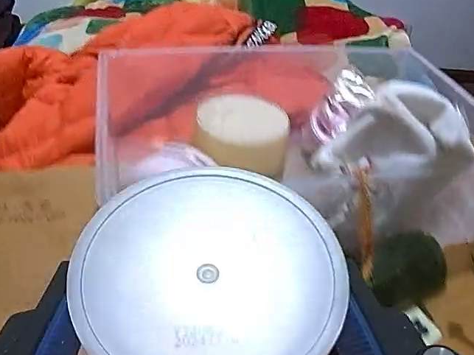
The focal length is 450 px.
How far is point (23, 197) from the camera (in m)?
0.292
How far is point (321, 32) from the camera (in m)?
0.912
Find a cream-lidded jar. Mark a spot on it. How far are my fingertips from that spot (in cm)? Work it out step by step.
Where the fingertips would meet: pixel (209, 271), depth ≈ 13.1 cm
Cream-lidded jar: pixel (243, 135), depth ≈ 24.2 cm
Forward = object depth − fingertip depth = 24.2 − 13.1 = 11.1 cm
Right of the fingertips ≈ 1.8 cm
Down from the fingertips ≈ -4.5 cm
Distance = √(forward² + right² + down²) = √(11.1² + 1.8² + (-4.5)²) = 12.1 cm
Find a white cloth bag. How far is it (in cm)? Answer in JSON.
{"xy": [400, 135], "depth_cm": 22.6}
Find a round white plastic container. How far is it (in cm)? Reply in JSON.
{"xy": [207, 300], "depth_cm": 9.1}
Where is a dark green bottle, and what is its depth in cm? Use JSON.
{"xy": [408, 258], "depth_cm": 21.4}
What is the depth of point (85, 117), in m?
0.377
